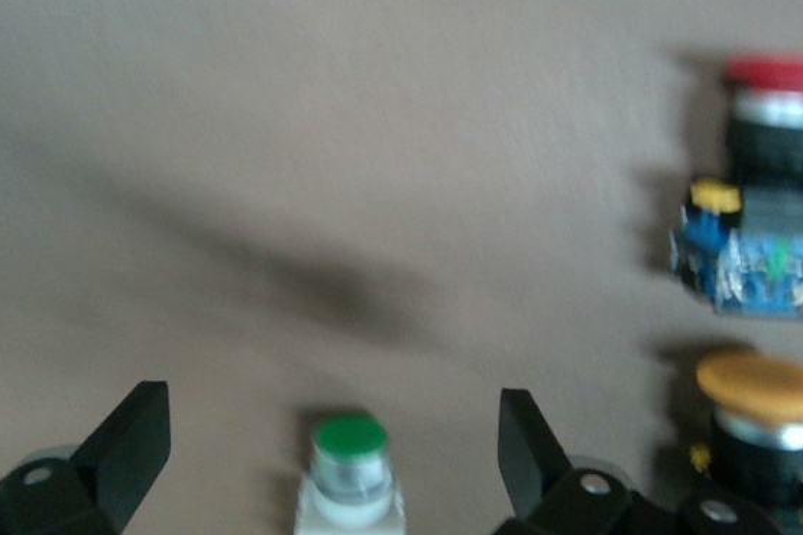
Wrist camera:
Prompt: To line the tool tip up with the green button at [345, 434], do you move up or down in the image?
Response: down

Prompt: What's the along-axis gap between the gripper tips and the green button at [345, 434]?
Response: roughly 3.0 centimeters

